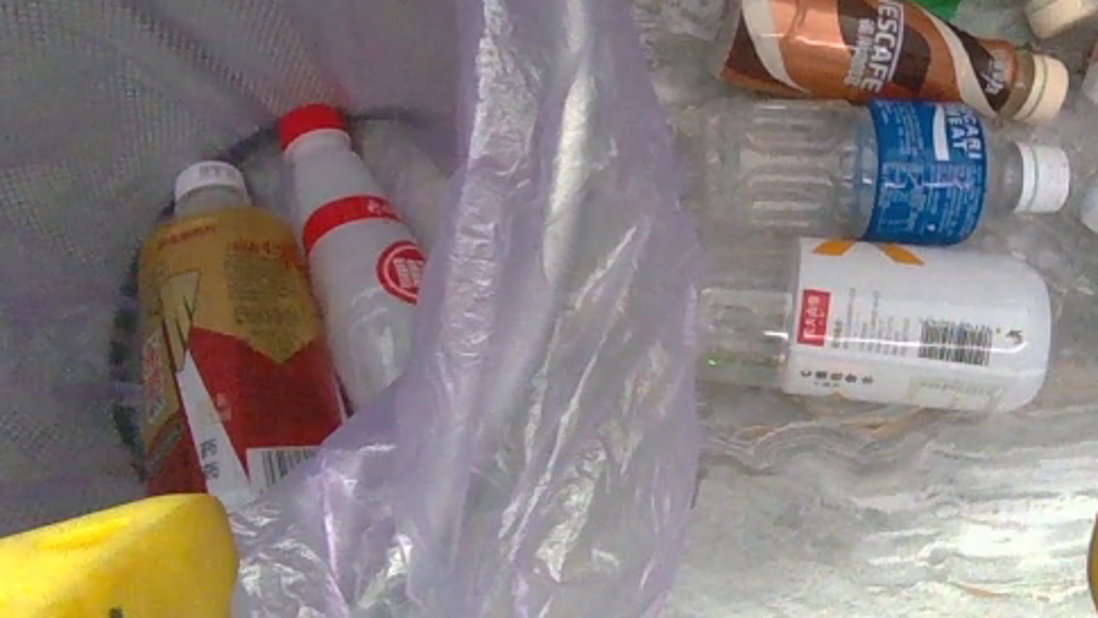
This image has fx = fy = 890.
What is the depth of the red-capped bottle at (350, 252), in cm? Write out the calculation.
Real size ≈ 4.5 cm
Opposite edges: (309, 265), (411, 235)
Size in pixels = √((411 - 309)² + (265 - 235)²) = 106 px
Depth = focal length · real size / size in pixels = 890 · 4.5 / 106 = 37.8 cm
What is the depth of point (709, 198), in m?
0.416
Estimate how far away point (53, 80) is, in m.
0.320
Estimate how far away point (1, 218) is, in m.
0.326
